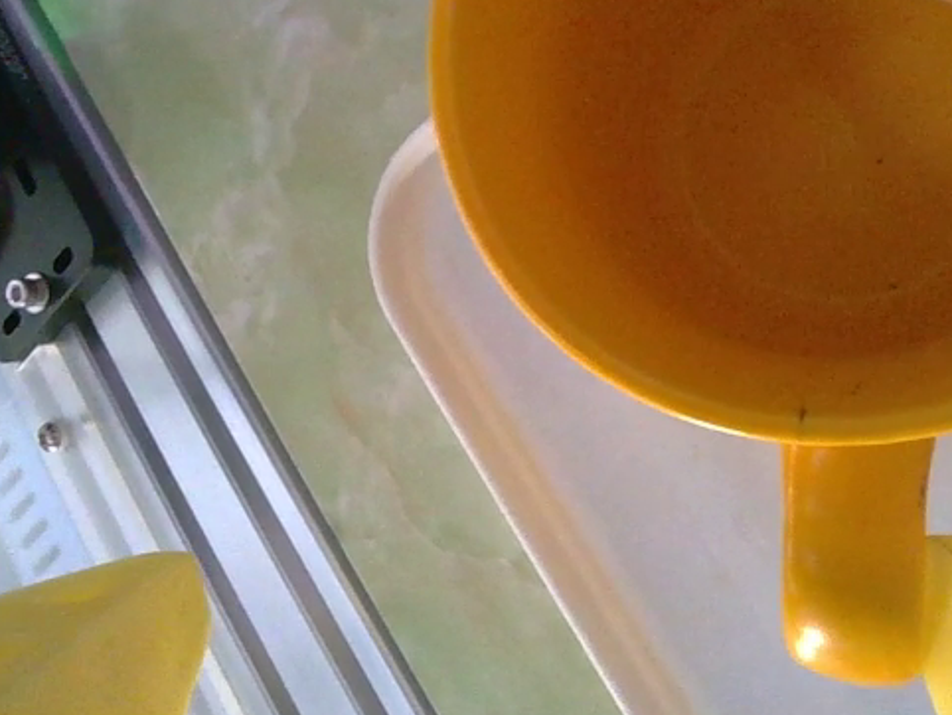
Suppose the picture is rotated 180 degrees. Which side of the gripper would the yellow cup seen at (800, 79) then be on, left or right?
left
In photo terms, if a rope tied to the white plastic tray seen at (646, 514) is pulled rightwards, does the white plastic tray seen at (646, 514) move away from the centre or toward the centre?
away from the centre
In a per-half count of items, which half's total, left or right, does the white plastic tray seen at (646, 514) add to?
right
